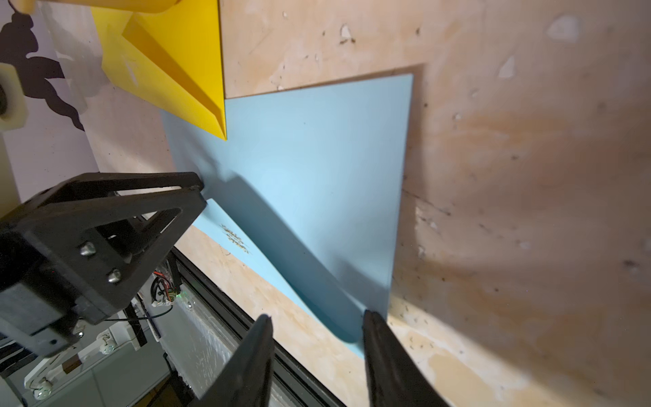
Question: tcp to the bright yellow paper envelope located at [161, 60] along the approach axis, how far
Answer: 4.7 inches ahead.

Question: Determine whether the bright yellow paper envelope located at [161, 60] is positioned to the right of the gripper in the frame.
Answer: No.

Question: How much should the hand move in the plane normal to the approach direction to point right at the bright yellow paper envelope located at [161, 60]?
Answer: It's 4.4 inches to the left and 3.8 inches up in the gripper's frame.

